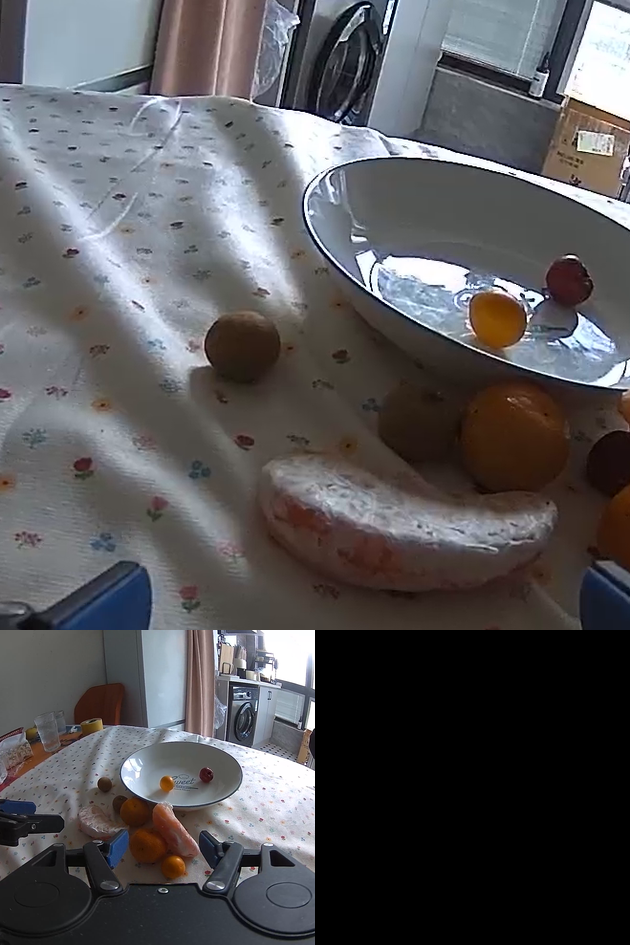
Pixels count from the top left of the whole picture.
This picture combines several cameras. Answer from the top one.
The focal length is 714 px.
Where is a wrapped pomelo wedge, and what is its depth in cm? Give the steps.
Location: (406, 528)
Edge pixels: (259, 505), (536, 556)
Size in the image = sqrt((536 - 259)^2 + (556 - 505)^2) = 282 px
Physical size: about 8.2 cm
Distance = focal length * physical size / size in the image = 714 * 8.2 / 282 = 20.8 cm
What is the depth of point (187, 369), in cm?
25.2
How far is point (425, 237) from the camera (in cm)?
36.8
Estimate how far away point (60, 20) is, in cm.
84.3
